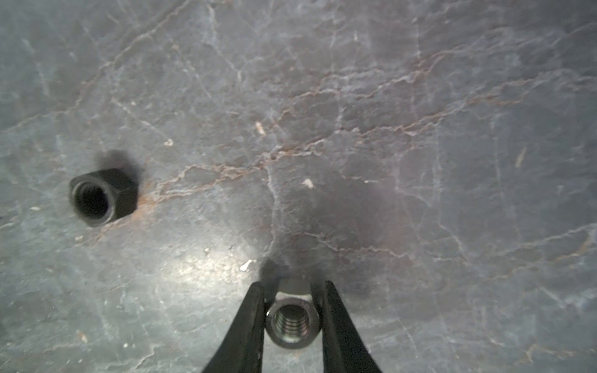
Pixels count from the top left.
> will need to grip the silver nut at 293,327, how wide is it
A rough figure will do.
2 centimeters
